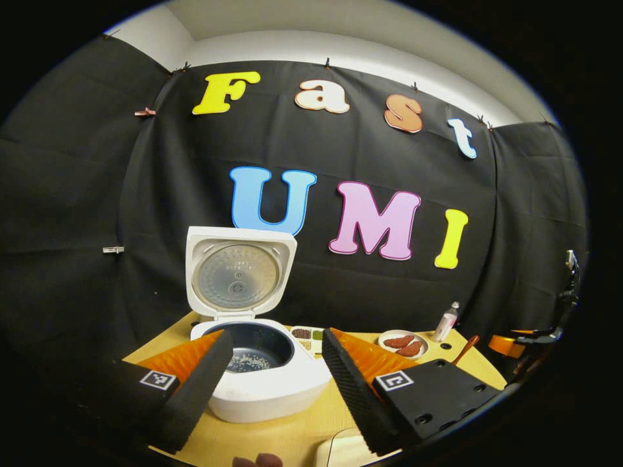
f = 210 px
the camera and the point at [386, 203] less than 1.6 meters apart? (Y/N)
Y.
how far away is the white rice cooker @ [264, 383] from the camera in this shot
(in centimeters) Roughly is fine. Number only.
22
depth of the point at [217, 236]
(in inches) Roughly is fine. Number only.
14
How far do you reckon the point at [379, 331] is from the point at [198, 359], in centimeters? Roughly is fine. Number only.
90
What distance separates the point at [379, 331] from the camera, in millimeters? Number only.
793
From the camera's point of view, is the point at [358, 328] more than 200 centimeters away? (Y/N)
N.
